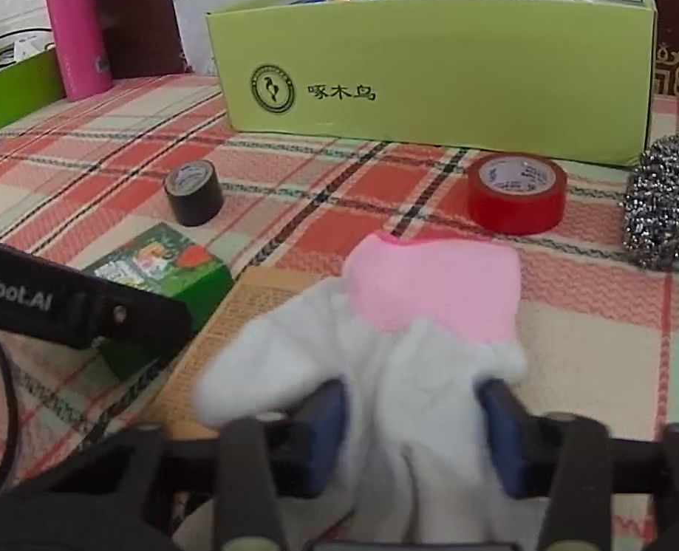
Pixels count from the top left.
> Between point x=289, y=370 and point x=4, y=182, what's the distance (mm)?
393 millimetres
> Guess how far point x=114, y=127 is from the lens. [mm]
447 millimetres
> What is the distance between the camera and point x=652, y=42 (mm)?
216 millimetres
> Please tell me the depth of point x=289, y=370 as seen from the camera. [mm]
128 millimetres
